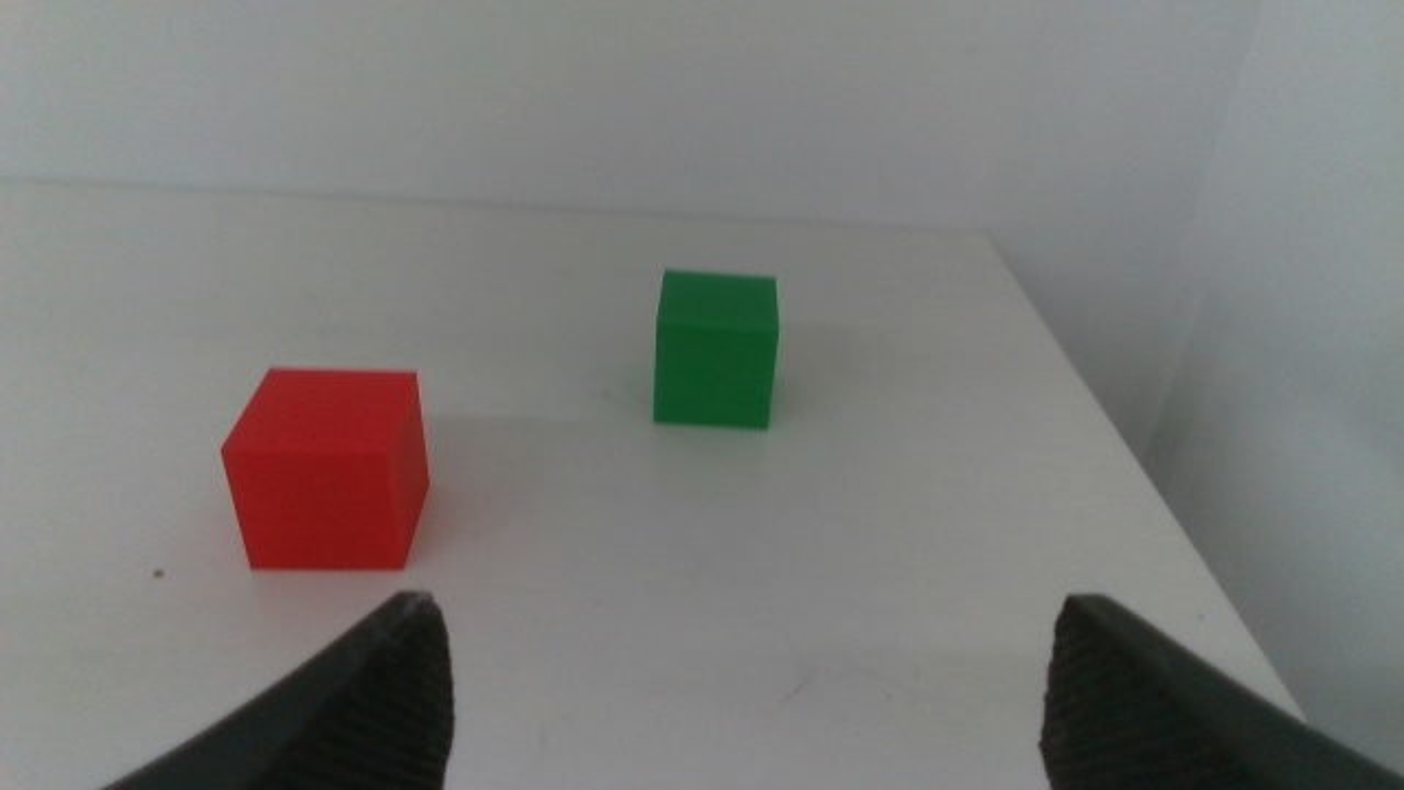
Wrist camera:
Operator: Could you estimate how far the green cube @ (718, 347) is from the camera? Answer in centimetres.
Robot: 41.6 cm
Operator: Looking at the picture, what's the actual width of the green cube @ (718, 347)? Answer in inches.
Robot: 2.0 in
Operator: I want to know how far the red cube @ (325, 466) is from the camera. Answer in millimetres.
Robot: 320 mm
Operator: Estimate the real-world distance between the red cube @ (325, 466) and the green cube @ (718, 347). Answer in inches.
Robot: 6.5 in
